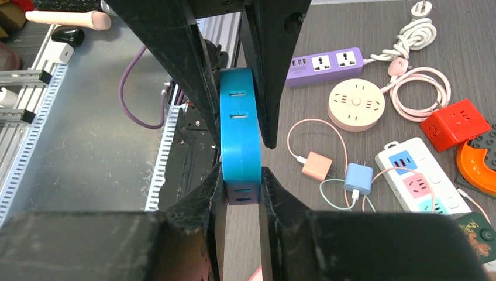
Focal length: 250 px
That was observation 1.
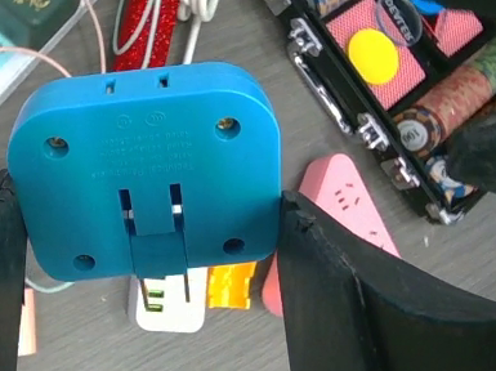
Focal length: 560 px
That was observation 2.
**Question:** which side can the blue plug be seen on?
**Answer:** Left

